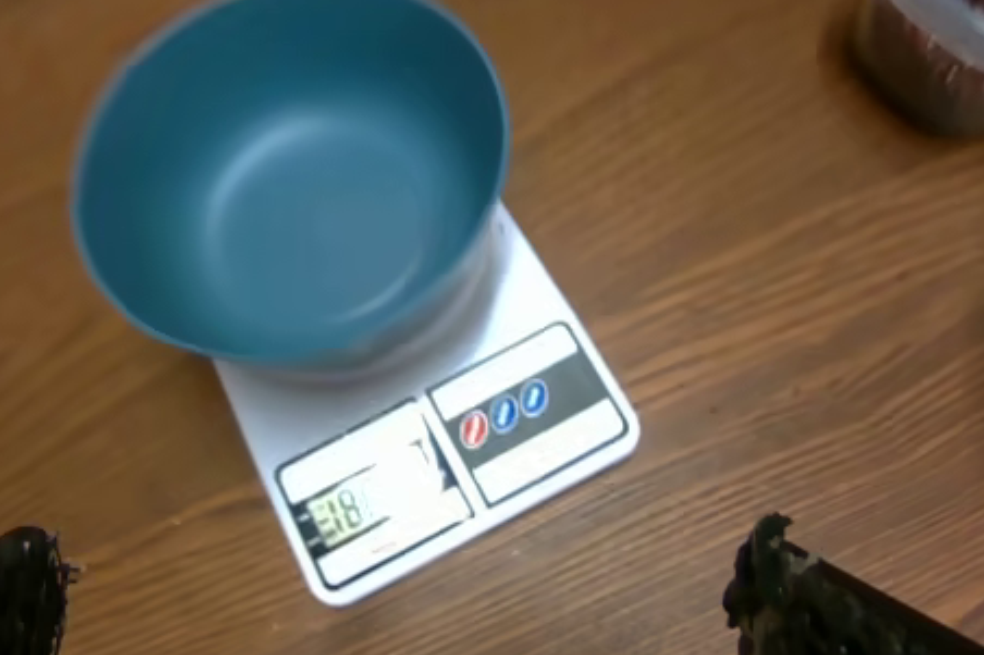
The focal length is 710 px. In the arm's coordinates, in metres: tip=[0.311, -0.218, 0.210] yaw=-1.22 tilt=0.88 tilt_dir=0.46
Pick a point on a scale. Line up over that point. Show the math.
Scale: pixel (408, 451)
Spot straight below the gripper: (469, 610)
Offset right in the picture ≈ -0.023 m
Offset up in the picture ≈ 0.062 m
Picture right, in the arm's axes = (cos(yaw), sin(yaw)) = (cos(-1.22), sin(-1.22)) = (0.344, -0.939)
Picture up, in the arm's axes = (-sin(yaw), cos(yaw)) = (0.939, 0.344)
Move = offset right × picture right + offset up × picture up = -0.023 × (0.344, -0.939) + 0.062 × (0.939, 0.344) = (0.050, 0.043) m
Target = tip + move = (0.311, -0.218) + (0.050, 0.043) = (0.361, -0.175) m
Distance to move = √(0.050² + 0.043²) = 0.066 m
Lined up before moving (within 0.02 m)? 0.066 ≥ 0.02, so no
